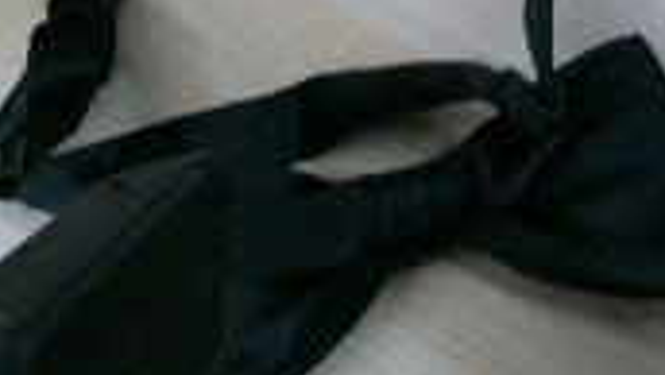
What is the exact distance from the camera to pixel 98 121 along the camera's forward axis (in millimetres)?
175

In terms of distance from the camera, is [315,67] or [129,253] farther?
[315,67]

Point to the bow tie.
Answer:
[539, 191]

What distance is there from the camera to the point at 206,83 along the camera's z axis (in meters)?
0.170

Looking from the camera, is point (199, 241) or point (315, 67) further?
point (315, 67)

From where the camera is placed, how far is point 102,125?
175 mm

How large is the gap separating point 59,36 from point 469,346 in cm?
9.7

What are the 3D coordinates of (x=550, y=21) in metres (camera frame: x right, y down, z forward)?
(0.040, -0.031, 0.151)

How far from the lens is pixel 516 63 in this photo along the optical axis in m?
0.154

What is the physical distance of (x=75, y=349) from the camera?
72mm

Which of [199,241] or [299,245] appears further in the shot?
[299,245]

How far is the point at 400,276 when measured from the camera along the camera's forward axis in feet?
0.511

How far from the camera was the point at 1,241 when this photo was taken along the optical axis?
0.582 ft

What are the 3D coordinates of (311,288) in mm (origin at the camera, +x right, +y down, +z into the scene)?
(-3, 17, 150)

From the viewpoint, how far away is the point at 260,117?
16.3 centimetres

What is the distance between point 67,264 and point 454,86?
89mm

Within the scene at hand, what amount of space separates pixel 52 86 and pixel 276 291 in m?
0.058
